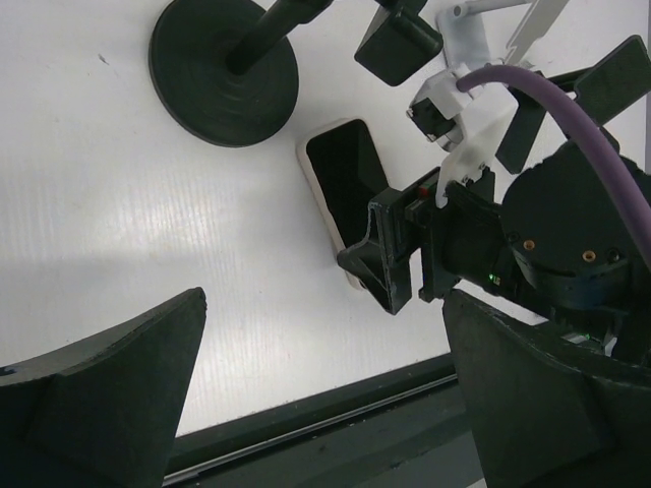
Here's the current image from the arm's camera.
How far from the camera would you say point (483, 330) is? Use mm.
~110 millimeters
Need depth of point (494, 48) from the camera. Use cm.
~45.8 centimeters
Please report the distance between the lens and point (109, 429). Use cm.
~8.3 centimeters
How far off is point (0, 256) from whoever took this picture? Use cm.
~23.8 centimeters
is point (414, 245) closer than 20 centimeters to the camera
No
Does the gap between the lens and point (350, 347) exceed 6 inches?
Yes
